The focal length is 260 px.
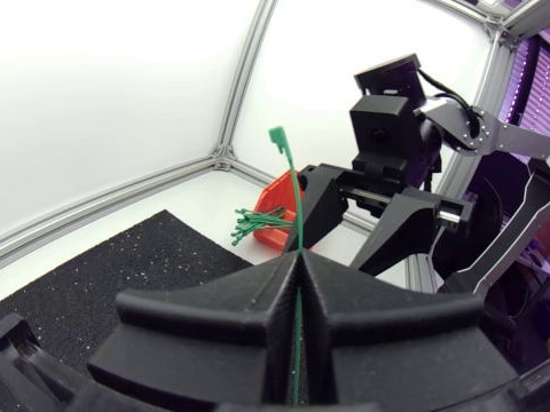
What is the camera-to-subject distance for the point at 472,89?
0.522 m

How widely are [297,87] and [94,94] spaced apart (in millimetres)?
570

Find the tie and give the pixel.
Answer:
(299,215)

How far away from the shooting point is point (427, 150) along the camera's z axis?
0.204 meters

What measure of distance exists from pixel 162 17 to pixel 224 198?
0.499m

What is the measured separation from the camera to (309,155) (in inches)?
31.18

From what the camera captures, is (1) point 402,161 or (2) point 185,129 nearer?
(1) point 402,161

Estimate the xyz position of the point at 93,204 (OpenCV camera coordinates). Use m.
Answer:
(-0.388, 0.004, 0.456)

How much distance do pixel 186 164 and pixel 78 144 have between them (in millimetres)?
376

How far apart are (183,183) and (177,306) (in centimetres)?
73.0

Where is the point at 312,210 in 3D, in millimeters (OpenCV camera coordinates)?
(27, 3, 190)

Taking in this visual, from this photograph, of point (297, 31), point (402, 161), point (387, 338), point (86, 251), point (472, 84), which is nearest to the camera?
point (387, 338)

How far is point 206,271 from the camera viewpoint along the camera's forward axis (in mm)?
454

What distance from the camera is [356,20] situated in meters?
0.585

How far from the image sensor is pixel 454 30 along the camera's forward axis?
18.78 inches

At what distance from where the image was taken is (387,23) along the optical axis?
1.816 ft

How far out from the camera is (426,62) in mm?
553

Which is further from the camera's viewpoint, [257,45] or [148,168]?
[257,45]
